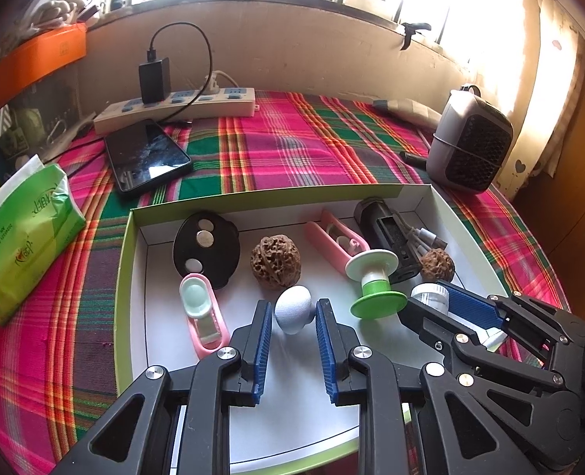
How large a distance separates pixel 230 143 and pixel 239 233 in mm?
130

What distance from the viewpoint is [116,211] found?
162mm

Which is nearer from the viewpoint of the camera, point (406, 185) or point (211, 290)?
point (211, 290)

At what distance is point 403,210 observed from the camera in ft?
0.679

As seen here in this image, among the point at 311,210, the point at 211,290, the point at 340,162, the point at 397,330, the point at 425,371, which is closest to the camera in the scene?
the point at 425,371

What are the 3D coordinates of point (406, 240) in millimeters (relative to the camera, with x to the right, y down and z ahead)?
(81, 1, 156)

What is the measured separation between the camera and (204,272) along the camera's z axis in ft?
0.411

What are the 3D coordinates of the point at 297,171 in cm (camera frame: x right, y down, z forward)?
(0.5, -6.4, 22.6)

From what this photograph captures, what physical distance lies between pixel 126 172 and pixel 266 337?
20.2 centimetres

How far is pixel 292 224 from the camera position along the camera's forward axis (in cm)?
17.4

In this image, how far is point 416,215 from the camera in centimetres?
21.1

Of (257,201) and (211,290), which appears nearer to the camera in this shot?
(211,290)

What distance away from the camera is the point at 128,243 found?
0.110m

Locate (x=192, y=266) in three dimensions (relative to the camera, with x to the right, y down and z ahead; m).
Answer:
(-0.055, 0.016, 0.123)

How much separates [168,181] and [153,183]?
0.014 metres

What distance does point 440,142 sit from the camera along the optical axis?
9.13 inches

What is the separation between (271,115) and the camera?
320 mm

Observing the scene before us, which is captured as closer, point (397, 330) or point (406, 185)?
point (397, 330)

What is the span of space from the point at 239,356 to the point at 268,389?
0.045 metres

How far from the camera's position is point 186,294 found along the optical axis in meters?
0.108

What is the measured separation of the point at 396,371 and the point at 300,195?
0.394ft

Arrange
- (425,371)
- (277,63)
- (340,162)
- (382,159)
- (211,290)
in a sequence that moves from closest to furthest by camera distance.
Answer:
(425,371)
(211,290)
(340,162)
(382,159)
(277,63)
